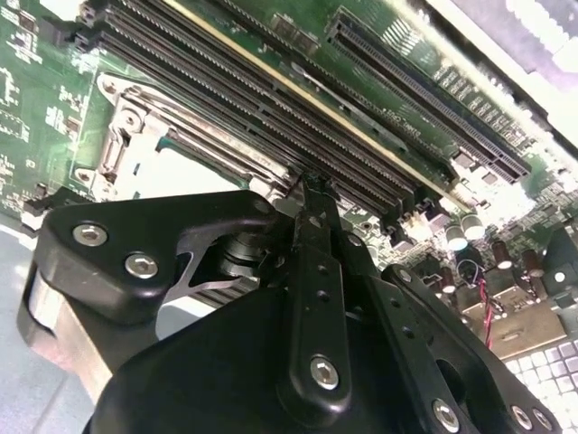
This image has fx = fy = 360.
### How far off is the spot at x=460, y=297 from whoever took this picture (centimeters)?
~18.8 cm

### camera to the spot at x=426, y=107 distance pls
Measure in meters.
~0.119 m

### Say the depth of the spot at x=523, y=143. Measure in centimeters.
~13.3 cm

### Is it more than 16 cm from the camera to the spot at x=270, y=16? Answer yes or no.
no

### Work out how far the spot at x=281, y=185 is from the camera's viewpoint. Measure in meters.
~0.160 m

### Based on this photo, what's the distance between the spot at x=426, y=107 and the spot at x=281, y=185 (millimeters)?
~68 mm

